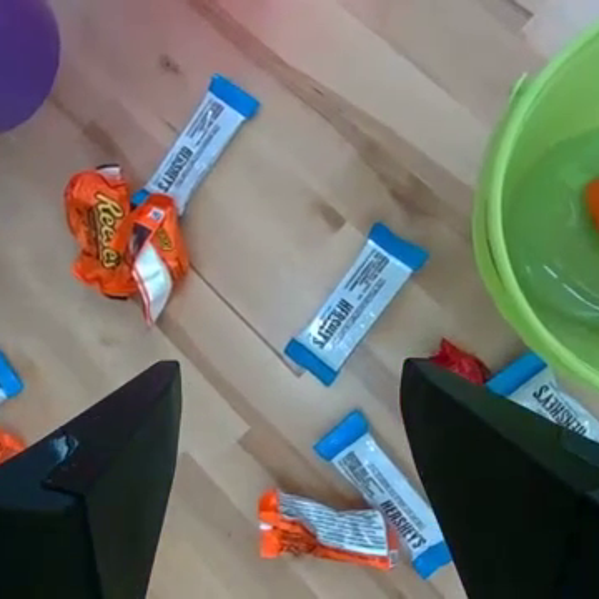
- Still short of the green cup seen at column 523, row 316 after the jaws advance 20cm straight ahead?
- No.
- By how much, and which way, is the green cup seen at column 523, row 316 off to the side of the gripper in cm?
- It's 8.2cm to the right.
